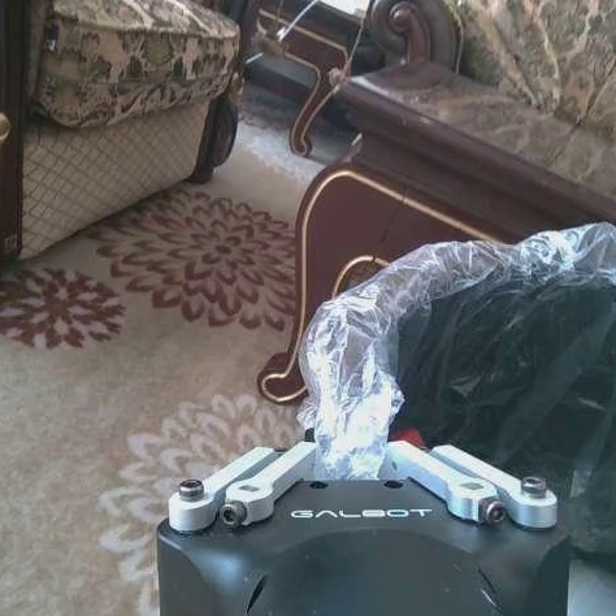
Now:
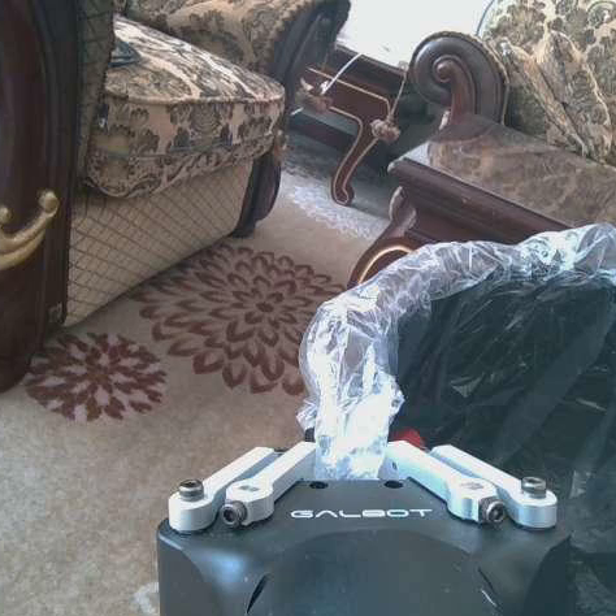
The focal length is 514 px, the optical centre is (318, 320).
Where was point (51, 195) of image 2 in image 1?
[2, 117]
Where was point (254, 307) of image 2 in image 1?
[212, 249]
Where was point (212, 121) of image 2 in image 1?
[165, 53]
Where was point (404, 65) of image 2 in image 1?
[361, 13]
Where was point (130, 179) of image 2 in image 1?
[83, 107]
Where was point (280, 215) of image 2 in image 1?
[237, 163]
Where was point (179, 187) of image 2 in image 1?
[134, 123]
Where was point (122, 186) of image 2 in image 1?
[75, 114]
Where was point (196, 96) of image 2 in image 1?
[148, 25]
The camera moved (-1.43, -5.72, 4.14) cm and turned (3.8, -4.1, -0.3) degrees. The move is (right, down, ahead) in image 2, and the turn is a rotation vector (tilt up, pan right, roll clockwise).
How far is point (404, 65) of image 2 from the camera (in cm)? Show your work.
In image 1: (361, 13)
Lens distortion: small
Corrected for the turn = (361, 13) rotated by (-3.8, 4.1, 0.3) degrees = (398, 56)
Disparity in y = 56 − 65 = -9 px, too small to triangulate
Depth ≈ 161.2 cm
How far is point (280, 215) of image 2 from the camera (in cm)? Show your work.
In image 1: (237, 163)
Lens distortion: small
Corrected for the turn = (237, 163) rotated by (-3.8, 4.1, 0.3) degrees = (276, 200)
Disparity in y = 200 − 215 = -15 px
Pixels from centre = 200 − 320 = -120 px
Depth = (focal length × move down − pixels from centre × move ahead) ÷ disparity = (514 × (-5.72) − (-120) × 4.14) ÷ (-15) = (-2940.08 − (-496.8)) ÷ (-15) = -2443.28 ÷ (-15) = 162.9 cm
